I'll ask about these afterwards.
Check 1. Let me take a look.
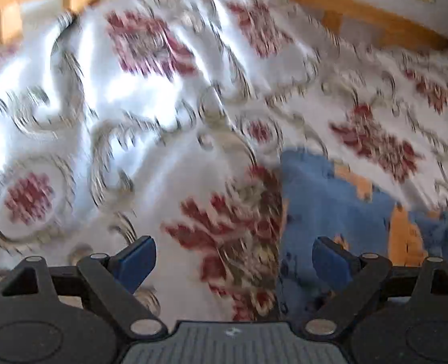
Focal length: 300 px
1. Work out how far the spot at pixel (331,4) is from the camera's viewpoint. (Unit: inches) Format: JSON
{"value_in": 26.3}
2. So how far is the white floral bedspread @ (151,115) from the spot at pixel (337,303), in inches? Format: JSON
{"value_in": 11.4}
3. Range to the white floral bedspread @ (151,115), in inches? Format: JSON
{"value_in": 12.4}
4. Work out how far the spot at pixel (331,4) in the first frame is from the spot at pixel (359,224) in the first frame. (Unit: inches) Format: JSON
{"value_in": 28.9}
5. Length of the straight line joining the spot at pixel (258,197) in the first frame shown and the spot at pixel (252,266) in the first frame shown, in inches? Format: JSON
{"value_in": 3.3}
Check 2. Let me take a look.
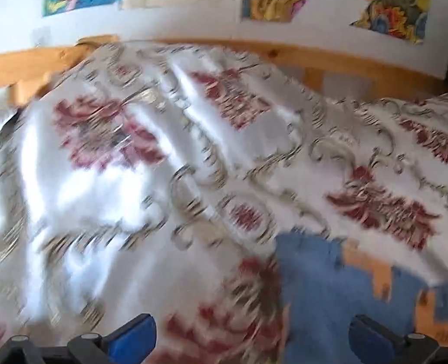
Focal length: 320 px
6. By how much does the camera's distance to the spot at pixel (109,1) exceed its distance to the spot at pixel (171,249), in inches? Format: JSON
{"value_in": 18.1}
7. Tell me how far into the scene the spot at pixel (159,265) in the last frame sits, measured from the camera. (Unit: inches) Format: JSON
{"value_in": 10.3}
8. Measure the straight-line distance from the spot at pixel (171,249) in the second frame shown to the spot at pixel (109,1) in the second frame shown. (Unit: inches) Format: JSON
{"value_in": 30.5}
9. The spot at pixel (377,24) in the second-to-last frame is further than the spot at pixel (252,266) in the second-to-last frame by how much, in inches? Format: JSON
{"value_in": 17.8}
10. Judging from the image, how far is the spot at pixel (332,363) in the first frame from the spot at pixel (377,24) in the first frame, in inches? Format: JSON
{"value_in": 35.2}
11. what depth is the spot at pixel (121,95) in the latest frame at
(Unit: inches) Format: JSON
{"value_in": 18.2}
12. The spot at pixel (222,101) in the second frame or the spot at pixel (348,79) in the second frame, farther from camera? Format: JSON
{"value": "spot at pixel (348,79) in the second frame"}
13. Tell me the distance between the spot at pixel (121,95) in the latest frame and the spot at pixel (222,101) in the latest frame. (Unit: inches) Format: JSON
{"value_in": 6.3}
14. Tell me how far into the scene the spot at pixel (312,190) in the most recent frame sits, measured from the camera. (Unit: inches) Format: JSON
{"value_in": 17.2}
